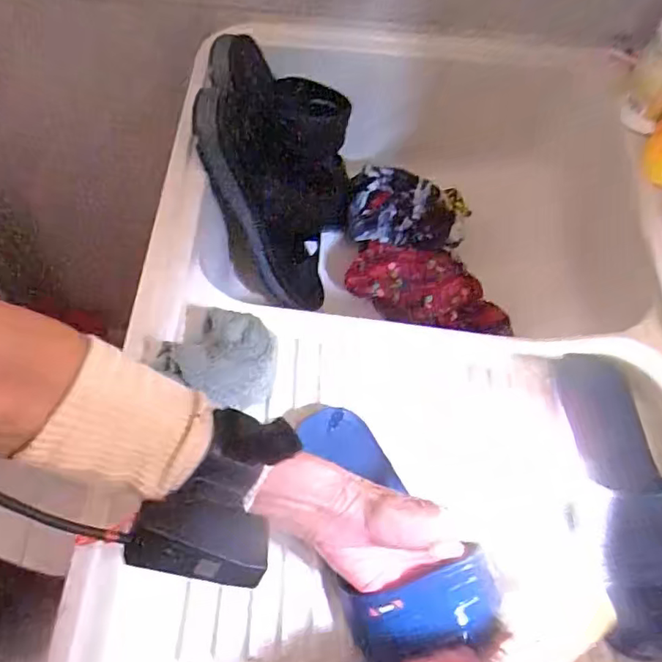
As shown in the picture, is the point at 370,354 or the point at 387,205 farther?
the point at 387,205

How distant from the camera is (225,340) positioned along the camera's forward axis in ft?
1.419

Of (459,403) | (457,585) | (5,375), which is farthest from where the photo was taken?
(459,403)

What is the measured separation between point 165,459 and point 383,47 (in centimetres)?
61.5

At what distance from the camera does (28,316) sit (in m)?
0.255

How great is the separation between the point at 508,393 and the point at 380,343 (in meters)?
0.139

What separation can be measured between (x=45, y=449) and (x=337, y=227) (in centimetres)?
55.6

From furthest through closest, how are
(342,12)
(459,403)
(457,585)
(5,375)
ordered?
(342,12)
(459,403)
(457,585)
(5,375)

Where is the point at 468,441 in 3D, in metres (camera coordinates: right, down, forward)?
(0.131, 0.106, 0.519)

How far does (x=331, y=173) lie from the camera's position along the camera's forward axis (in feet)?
2.308

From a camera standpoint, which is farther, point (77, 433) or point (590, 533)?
point (590, 533)

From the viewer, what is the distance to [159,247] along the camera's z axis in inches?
18.08

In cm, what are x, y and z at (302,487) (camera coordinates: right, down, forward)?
(-1.8, 9.6, 33.3)

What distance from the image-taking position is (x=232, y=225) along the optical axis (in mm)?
631

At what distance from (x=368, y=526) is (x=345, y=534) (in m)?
0.018

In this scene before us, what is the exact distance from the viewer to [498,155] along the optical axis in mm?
814

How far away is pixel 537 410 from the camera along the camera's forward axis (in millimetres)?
532

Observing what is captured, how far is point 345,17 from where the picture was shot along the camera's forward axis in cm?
66.1

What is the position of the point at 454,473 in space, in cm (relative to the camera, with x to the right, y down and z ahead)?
(11.5, 13.3, 50.7)

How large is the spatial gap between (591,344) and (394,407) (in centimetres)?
21.0

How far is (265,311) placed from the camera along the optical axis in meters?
0.499

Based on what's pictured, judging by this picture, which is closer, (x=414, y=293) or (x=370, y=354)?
(x=370, y=354)

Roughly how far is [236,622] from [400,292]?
0.429 meters
